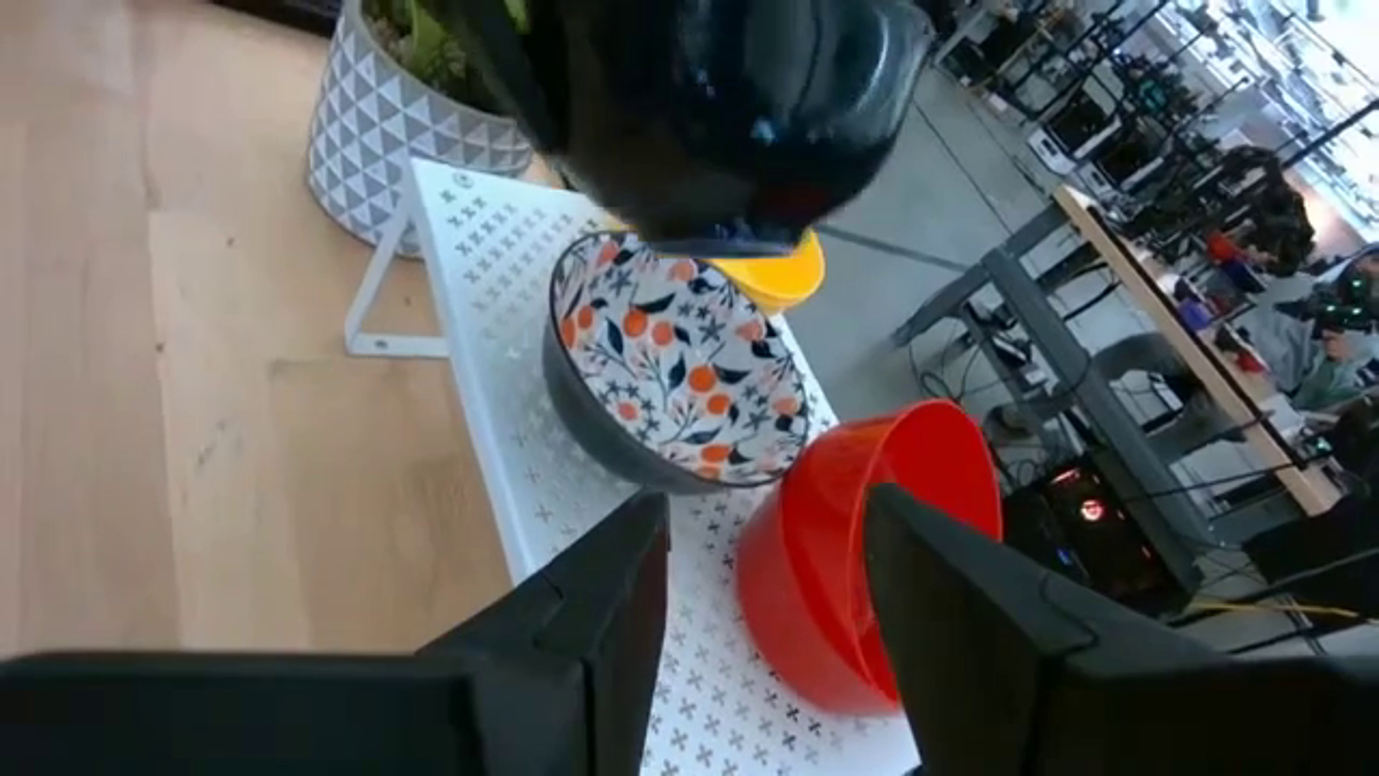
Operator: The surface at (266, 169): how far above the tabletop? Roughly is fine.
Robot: 0 mm
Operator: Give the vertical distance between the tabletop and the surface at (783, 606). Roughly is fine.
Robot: 165 mm
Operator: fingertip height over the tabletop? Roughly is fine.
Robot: 278 mm
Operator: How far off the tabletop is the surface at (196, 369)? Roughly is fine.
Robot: 0 mm
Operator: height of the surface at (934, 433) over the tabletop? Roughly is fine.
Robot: 210 mm
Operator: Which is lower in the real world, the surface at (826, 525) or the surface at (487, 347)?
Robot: The surface at (487, 347)
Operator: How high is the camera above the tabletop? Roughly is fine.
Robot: 351 mm
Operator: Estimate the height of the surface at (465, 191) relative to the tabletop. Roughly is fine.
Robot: 134 mm
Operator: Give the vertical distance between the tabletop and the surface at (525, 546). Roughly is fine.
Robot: 133 mm
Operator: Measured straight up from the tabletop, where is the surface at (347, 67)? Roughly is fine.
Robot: 98 mm
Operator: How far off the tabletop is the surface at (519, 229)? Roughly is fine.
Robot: 133 mm
